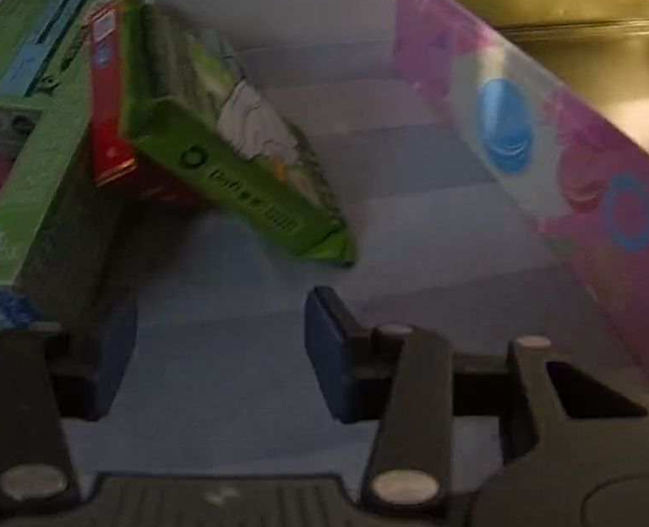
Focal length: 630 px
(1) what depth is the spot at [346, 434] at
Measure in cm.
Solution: About 20.5 centimetres
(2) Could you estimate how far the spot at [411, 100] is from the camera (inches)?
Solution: About 14.4 inches
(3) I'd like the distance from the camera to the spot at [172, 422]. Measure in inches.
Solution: About 8.0 inches
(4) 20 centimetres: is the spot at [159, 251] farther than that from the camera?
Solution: Yes
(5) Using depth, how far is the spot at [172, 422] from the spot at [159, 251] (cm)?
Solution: About 8.5 centimetres
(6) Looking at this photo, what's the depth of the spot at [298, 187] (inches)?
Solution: About 9.5 inches
